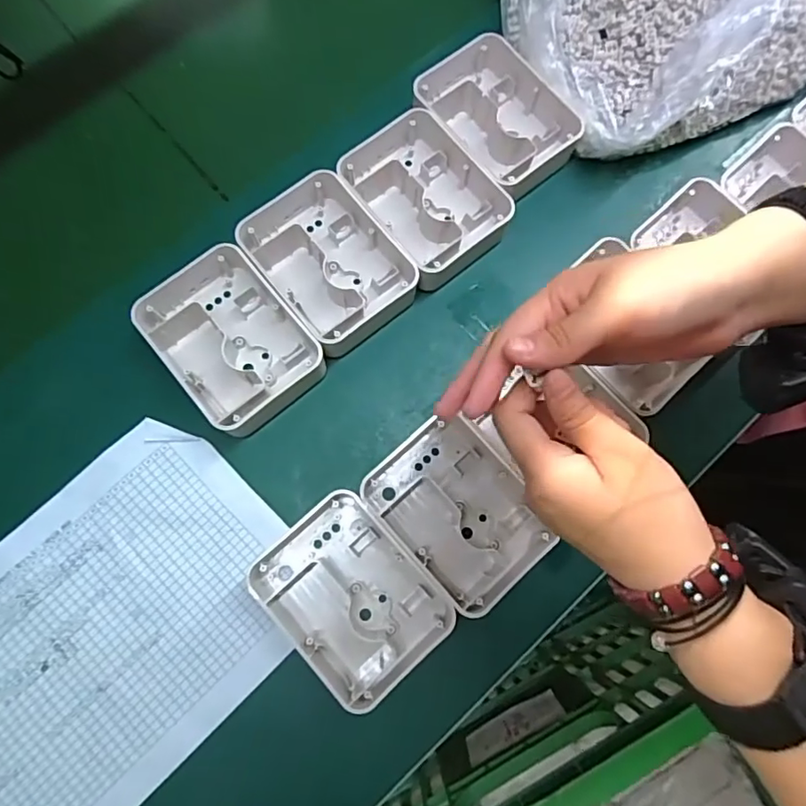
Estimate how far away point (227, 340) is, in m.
0.420
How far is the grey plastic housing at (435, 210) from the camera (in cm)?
47.0
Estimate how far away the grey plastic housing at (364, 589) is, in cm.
40.6
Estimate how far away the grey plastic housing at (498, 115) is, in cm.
48.7
